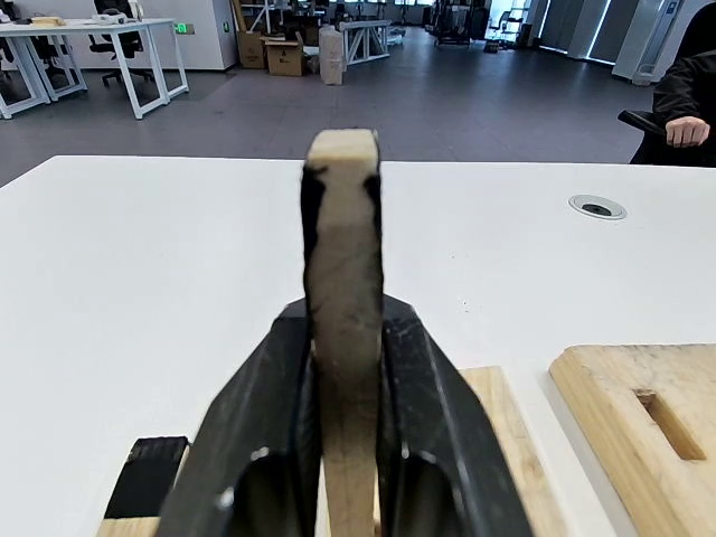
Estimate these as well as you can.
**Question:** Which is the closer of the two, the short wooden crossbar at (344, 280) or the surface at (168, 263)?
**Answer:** The short wooden crossbar at (344, 280)

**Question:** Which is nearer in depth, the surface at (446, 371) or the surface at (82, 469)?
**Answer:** The surface at (446, 371)

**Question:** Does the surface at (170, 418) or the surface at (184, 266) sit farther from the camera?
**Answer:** The surface at (184, 266)

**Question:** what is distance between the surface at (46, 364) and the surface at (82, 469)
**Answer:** 9.2 cm

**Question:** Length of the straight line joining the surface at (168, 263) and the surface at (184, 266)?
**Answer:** 1.7 cm

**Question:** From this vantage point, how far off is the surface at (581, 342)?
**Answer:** 24.7 cm

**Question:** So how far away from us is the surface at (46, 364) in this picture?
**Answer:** 22.2 cm

